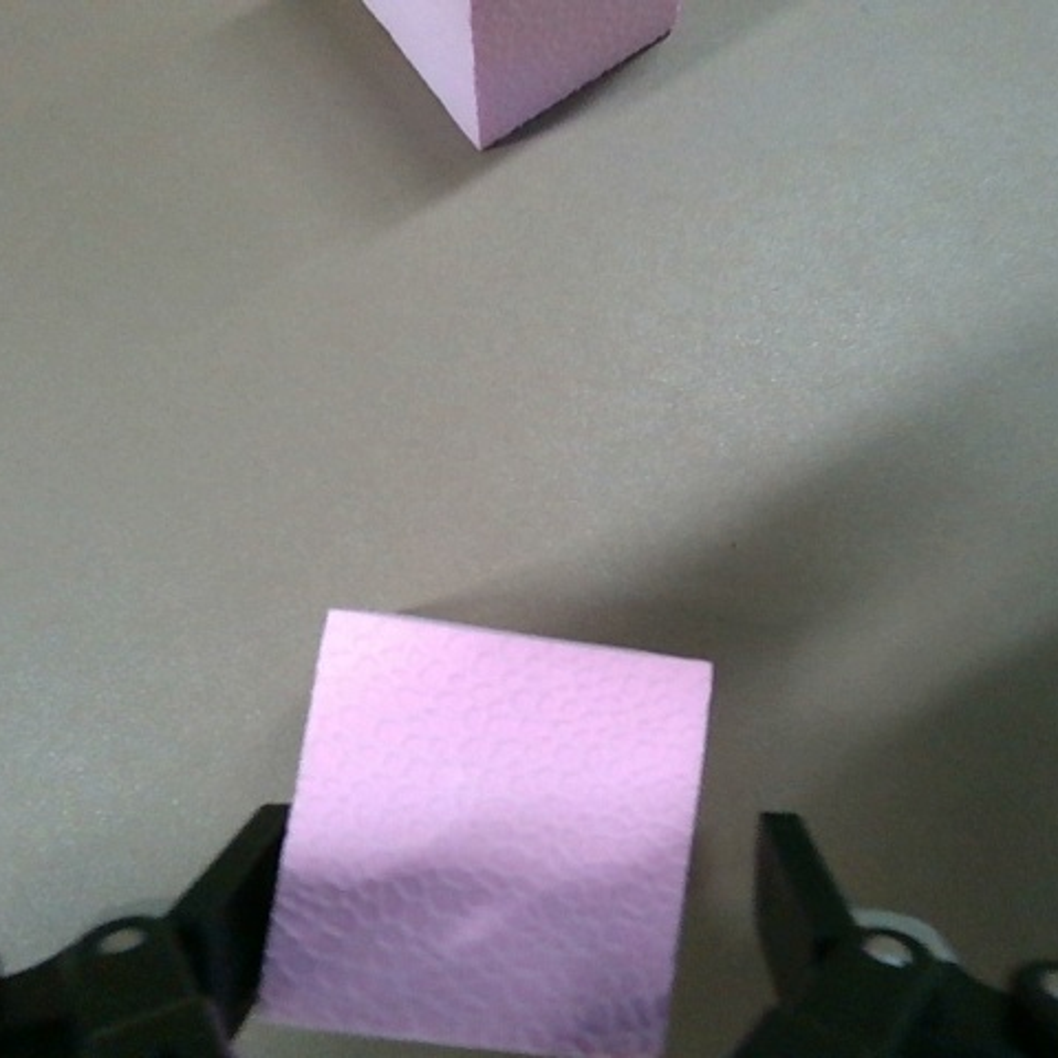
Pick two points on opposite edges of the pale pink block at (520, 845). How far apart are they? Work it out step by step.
Actual size: about 5.7 cm
Edges: (291, 813), (686, 869)
Size in the image = sqrt((686 - 291)^2 + (869 - 813)^2) = 399 px
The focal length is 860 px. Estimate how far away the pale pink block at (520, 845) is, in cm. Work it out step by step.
Distance from the camera = focal length * actual size / size in the image = 860 * 5.7 / 399 = 12.3 cm
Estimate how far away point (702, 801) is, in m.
0.185
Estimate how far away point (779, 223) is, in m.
0.202
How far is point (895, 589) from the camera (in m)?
0.194
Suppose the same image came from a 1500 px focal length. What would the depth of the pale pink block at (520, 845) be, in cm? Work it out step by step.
Distance from the camera = focal length * actual size / size in the image = 1500 * 5.7 / 399 = 21.4 cm
